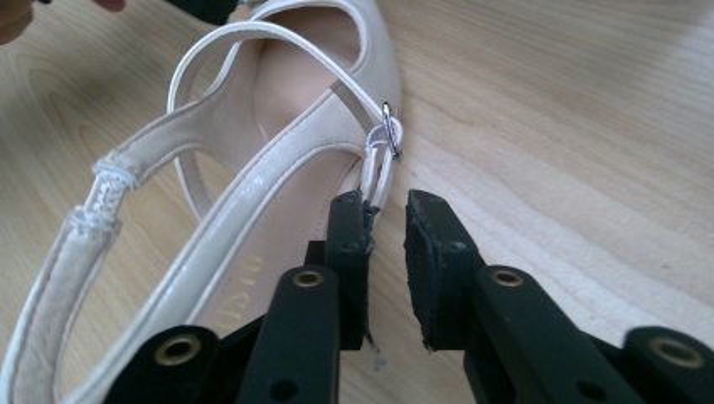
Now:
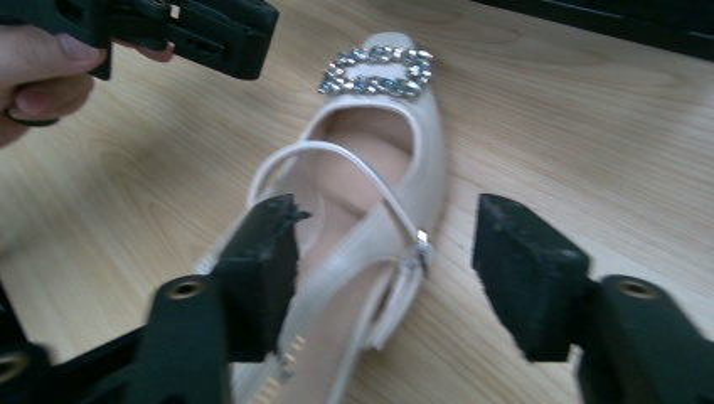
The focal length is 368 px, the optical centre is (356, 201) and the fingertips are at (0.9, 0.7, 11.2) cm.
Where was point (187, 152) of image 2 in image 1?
[127, 71]
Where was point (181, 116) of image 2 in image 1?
[124, 34]
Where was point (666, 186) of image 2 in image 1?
[644, 111]
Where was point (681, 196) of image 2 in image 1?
[660, 123]
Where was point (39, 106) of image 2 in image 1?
out of view
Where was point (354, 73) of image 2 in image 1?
out of view
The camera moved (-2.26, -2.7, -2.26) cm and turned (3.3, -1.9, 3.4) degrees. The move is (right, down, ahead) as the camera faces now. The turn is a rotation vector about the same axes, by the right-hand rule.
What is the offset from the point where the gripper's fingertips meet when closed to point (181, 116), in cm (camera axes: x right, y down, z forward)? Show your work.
Match in image 1: (124, 34)
Lens distortion: small
Without the rotation = (124, 34) rotated by (-3.3, 1.9, -3.4) degrees = (137, 75)
Shift in x = 137 - 181 = -44 px
Pixels from centre = 137 - 356 = -219 px
Depth = (focal length * move right - pixels from centre * move ahead) / shift = (368 * (-2.26) - (-219) * (-2.26)) / (-44) = (-831.68 - 494.94) / (-44) = -1326.62 / (-44) = 30.2 cm
Right of the camera = (x - centre x) * depth / focal length = (181 - 356) * 30.2 / 368 = -14.4 cm
Down from the camera = (y - centre y) * depth / focal length = (116 - 201) * 30.2 / 368 = -7.0 cm
Offset = (right, down, depth) - fingertips = (-14.4, -7.0, 30.2) - (0.9, 0.7, 11.2) = (-15.3, -7.7, 19.0) cm
Would closing now pinch that exact spot? no
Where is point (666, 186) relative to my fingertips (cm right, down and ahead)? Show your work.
Match in image 1: (644, 111)
Lens distortion: small
Without the rotation = (644, 111) rotated by (-3.3, 1.9, -3.4) degrees = (655, 114)
Shift in y = 114 - 186 = -72 px
Pixels from centre = 114 - 201 = -87 px
Depth = (focal length * move down - pixels from centre * move ahead) / shift = (368 * (-2.7) - (-87) * (-2.26)) / (-72) = (-993.6 - 196.62) / (-72) = -1190.22 / (-72) = 16.5 cm
Right of the camera ~ 14.1 cm
Down from the camera ~ -0.7 cm
Offset = (right, down, depth) - fingertips = (14.1, -0.7, 16.5) - (0.9, 0.7, 11.2) = (13.2, -1.4, 5.3) cm
Would closing now pinch that exact spot? no
